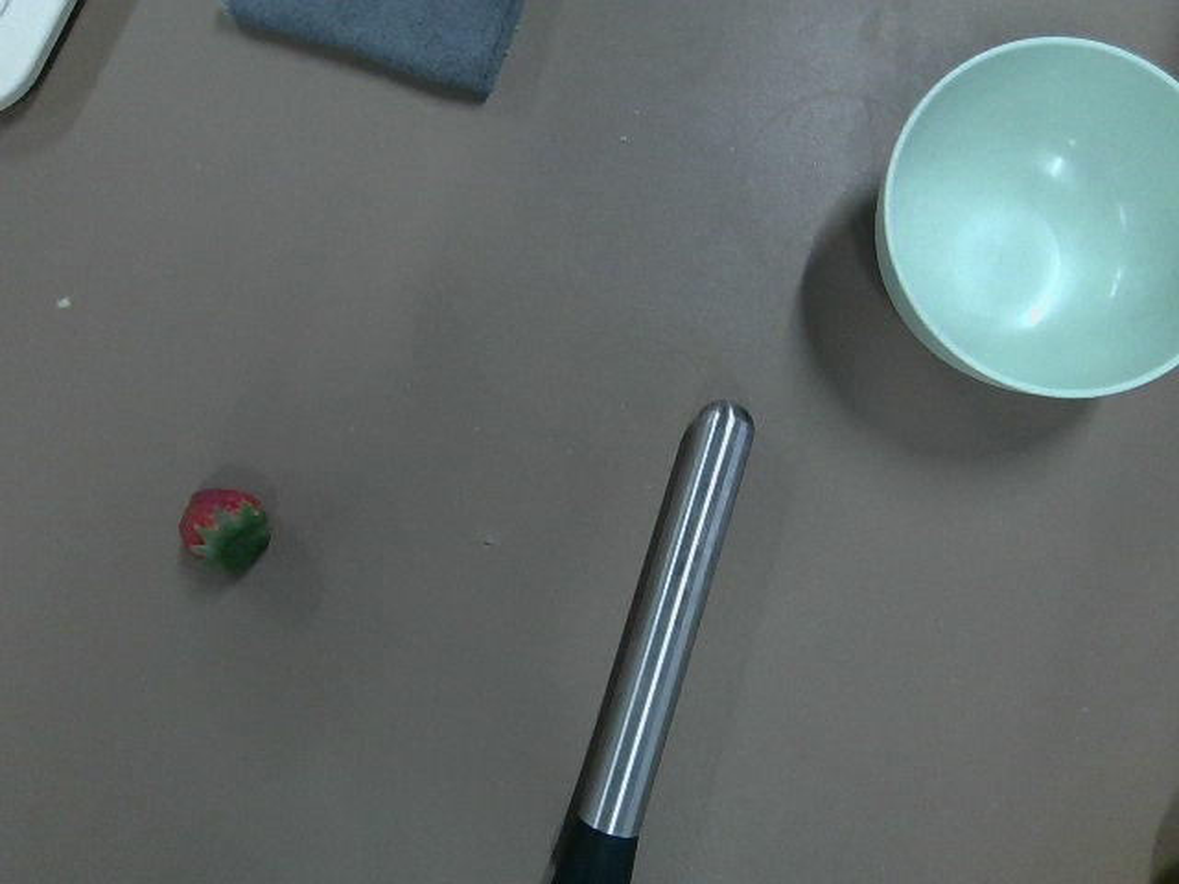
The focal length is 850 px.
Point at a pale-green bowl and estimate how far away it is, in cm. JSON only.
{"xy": [1028, 203], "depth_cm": 35.3}
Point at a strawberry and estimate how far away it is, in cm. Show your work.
Position in the image: (223, 523)
Edges: (187, 509), (266, 545)
Span in pixels = sqrt((266 - 187)^2 + (545 - 509)^2) = 87 px
Real span ≈ 3.2 cm
Distance = focal length * real span / span in pixels = 850 * 3.2 / 87 = 31.3 cm
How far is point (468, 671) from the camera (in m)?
0.347
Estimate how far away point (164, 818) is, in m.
0.342
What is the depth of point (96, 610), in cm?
34.7
